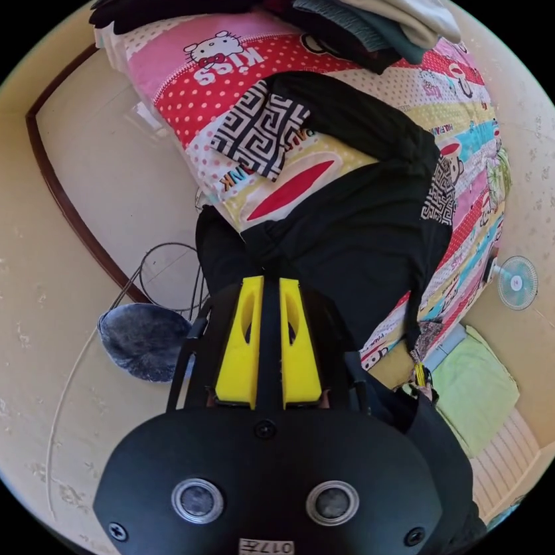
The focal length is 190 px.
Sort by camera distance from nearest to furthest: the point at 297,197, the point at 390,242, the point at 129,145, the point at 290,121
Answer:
the point at 290,121 < the point at 297,197 < the point at 390,242 < the point at 129,145

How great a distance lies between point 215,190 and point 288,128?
14.4 cm

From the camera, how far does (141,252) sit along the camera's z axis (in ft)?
2.517

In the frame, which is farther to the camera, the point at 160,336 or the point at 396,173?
the point at 160,336

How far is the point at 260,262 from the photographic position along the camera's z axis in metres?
0.302

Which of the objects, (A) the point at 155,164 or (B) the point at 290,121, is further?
(A) the point at 155,164

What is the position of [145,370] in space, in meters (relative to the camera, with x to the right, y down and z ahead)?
(-0.433, 0.302, 0.470)

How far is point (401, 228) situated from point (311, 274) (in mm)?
258

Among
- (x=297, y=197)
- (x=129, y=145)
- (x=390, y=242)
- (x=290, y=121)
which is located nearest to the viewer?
(x=290, y=121)

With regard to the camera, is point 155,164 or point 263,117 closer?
point 263,117

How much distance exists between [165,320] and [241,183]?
384mm

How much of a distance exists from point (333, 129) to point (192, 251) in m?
0.801

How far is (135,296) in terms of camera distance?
0.790m

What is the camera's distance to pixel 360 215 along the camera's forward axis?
1.070 feet

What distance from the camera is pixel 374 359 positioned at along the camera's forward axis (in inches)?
25.58

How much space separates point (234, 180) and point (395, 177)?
31.4cm

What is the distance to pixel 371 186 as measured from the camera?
0.303 m

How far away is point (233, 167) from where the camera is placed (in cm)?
23.7

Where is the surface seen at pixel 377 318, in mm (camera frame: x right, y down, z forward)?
(285, 114, 482)

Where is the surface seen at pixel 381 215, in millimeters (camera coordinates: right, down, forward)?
(215, -129, 342)

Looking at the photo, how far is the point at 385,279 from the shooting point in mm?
429

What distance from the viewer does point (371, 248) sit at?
14.63 inches

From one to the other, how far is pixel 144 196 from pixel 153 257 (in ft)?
0.976
